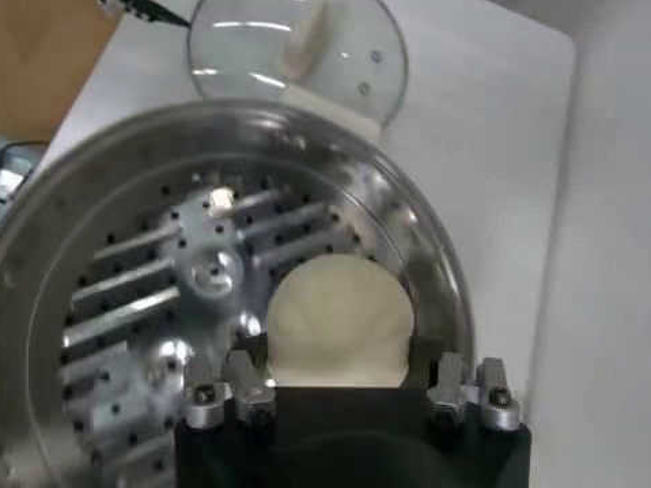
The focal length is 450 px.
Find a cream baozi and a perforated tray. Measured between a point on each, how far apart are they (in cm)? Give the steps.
Cream baozi: pixel (337, 317), depth ≈ 21.8 cm
Perforated tray: pixel (150, 301), depth ≈ 32.1 cm
Difference in the image plane ≈ 13.1 cm
Depth difference = 32.1 - 21.8 = 10.3 cm
Straight-line distance = sqrt(difference in the image plane^2 + depth difference^2) = sqrt(13.1^2 + 10.3^2) = 16.7 cm
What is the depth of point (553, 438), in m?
0.45
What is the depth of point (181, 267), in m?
0.33
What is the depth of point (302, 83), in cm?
55.4
